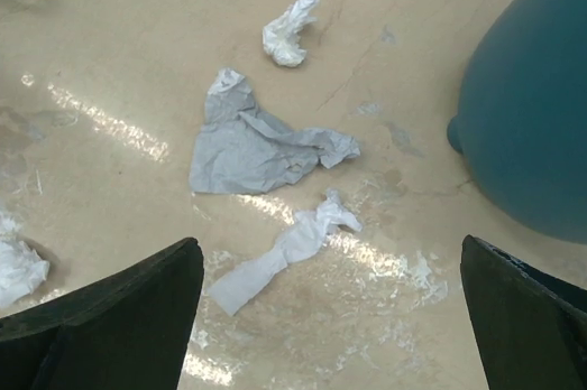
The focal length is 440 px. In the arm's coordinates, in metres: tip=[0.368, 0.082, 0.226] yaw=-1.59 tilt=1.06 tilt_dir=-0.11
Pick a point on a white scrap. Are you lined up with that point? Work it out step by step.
White scrap: pixel (300, 242)
Going straight down, the gripper lands at: (294, 262)
Gap right in the picture ~ 0.005 m
Gap up in the picture ~ 0.015 m
Picture right, in the arm's axes = (cos(yaw), sin(yaw)) = (cos(-1.59), sin(-1.59)) = (-0.019, -1.000)
Picture up, in the arm's axes = (-sin(yaw), cos(yaw)) = (1.000, -0.019)
Move = gap right * picture right + gap up * picture up = 0.005 * (-0.019, -1.000) + 0.015 * (1.000, -0.019) = (0.015, -0.005) m
Goal = tip + move = (0.368, 0.082) + (0.015, -0.005) = (0.383, 0.077) m
Length of the move = sqrt(0.015**2 + (-0.005)**2) = 0.016 m
Lined up (within 0.02 m)? 0.016 < 0.02, so yes
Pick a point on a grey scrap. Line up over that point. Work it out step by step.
Grey scrap: pixel (248, 152)
Going straight down, the gripper lands at: (294, 262)
Gap right in the picture ~ -0.038 m
Gap up in the picture ~ 0.086 m
Picture right, in the arm's axes = (cos(yaw), sin(yaw)) = (cos(-1.59), sin(-1.59)) = (-0.019, -1.000)
Picture up, in the arm's axes = (-sin(yaw), cos(yaw)) = (1.000, -0.019)
Move = gap right * picture right + gap up * picture up = -0.038 * (-0.019, -1.000) + 0.086 * (1.000, -0.019) = (0.087, 0.036) m
Goal = tip + move = (0.368, 0.082) + (0.087, 0.036) = (0.455, 0.118) m
Length of the move = sqrt(0.087**2 + 0.036**2) = 0.094 m
Lined up already (within 0.02 m)? 0.094 >= 0.02, so no
